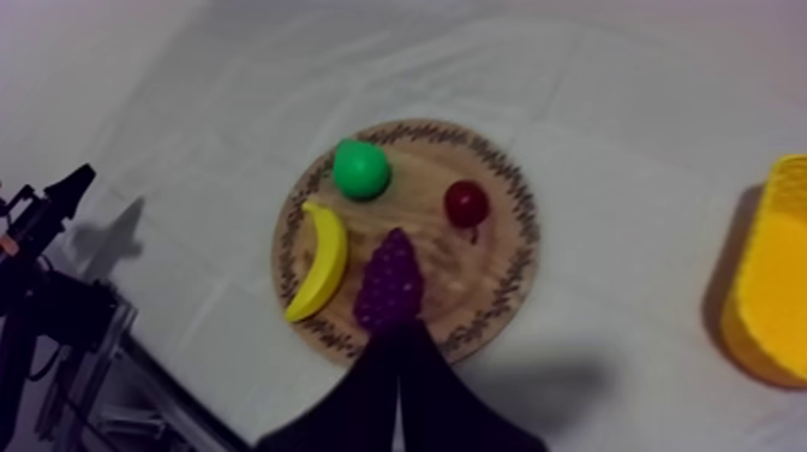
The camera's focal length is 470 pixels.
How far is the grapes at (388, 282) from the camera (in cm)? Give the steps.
Real span ≈ 5.9 cm
Opposite edges: (363, 275), (421, 292)
Apparent span = √((421 - 363)² + (292 - 275)²) = 60 px
Distance from the camera = focal length · real span / apparent span = 470 · 5.9 / 60 = 46.2 cm
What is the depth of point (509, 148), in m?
0.536
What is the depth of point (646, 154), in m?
0.494
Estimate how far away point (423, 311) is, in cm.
47.6
